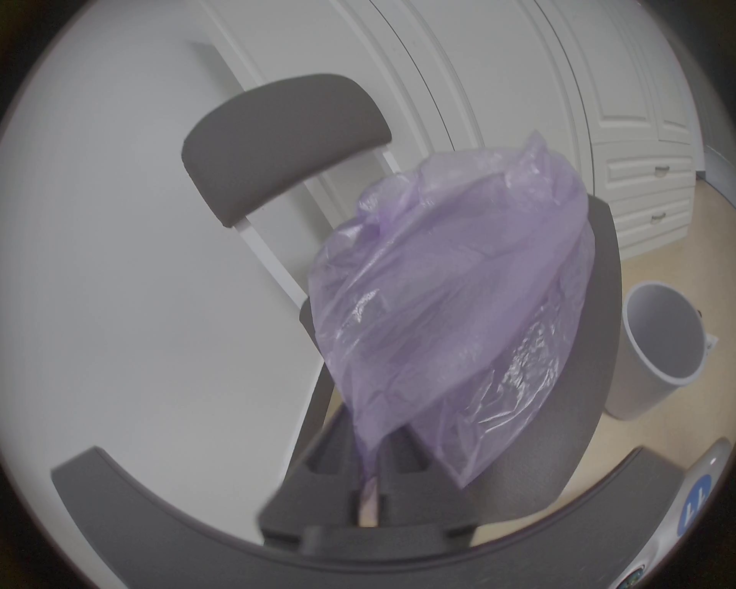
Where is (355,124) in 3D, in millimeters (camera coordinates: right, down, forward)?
(-24, -327, 309)

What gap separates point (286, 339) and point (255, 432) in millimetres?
289

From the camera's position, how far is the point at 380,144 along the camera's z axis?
1.165 feet

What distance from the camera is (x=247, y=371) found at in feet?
1.497

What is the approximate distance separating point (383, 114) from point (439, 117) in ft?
0.425

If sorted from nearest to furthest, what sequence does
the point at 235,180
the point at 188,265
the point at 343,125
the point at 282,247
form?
the point at 235,180 → the point at 343,125 → the point at 188,265 → the point at 282,247

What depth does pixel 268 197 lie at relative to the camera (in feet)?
0.913

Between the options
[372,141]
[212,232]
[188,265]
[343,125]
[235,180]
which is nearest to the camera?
[235,180]

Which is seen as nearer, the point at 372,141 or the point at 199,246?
the point at 372,141

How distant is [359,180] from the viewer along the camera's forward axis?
18.95 inches

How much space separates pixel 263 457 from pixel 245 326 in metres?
0.366

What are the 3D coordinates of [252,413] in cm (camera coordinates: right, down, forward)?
(-30.3, 30.9, 42.9)

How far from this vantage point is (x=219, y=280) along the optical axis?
17.49 inches

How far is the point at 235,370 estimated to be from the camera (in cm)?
42.9

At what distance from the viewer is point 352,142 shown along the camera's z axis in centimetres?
31.4

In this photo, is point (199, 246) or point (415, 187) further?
point (199, 246)

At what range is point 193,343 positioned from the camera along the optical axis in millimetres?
354

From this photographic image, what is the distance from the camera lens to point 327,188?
512mm

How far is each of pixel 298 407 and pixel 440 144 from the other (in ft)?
2.741

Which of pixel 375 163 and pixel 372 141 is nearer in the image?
pixel 372 141

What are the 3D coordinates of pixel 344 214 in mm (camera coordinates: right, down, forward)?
(-68, -236, 558)

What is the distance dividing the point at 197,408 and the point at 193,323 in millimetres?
193

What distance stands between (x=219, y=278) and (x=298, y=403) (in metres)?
0.439
